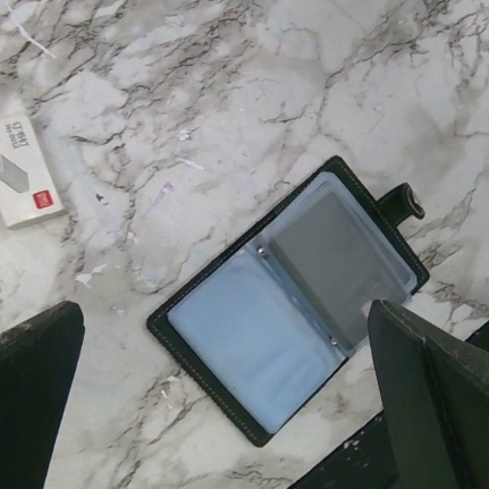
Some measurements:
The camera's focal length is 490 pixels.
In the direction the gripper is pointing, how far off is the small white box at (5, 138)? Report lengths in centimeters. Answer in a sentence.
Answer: Projected onto the approach axis, the distance from the fingertips to the small white box at (5, 138) comes to 12.5 centimeters.
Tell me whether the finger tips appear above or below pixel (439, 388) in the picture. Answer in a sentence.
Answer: The finger tips appear above pixel (439, 388) in the picture.
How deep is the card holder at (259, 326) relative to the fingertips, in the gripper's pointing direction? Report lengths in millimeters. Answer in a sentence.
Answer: In the pointing direction, the distance still to close between the jaws and the card holder at (259, 326) is 70 millimeters.
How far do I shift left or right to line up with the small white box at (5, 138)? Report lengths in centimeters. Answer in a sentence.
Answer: The lateral offset of the small white box at (5, 138) from the gripper fingertips is 11.9 centimeters to the left.
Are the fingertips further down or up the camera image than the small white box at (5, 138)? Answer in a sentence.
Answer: In the camera image, the fingertips appear further down.
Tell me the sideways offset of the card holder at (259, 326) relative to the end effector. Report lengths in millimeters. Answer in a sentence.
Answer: For the fingers to line up with the card holder at (259, 326), the hand should shift 12 millimeters to the right.
